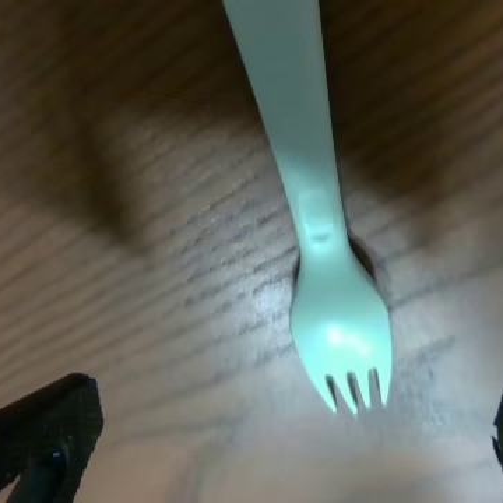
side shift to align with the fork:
12 mm to the right
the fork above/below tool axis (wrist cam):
2 mm up
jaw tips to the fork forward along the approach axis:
28 mm
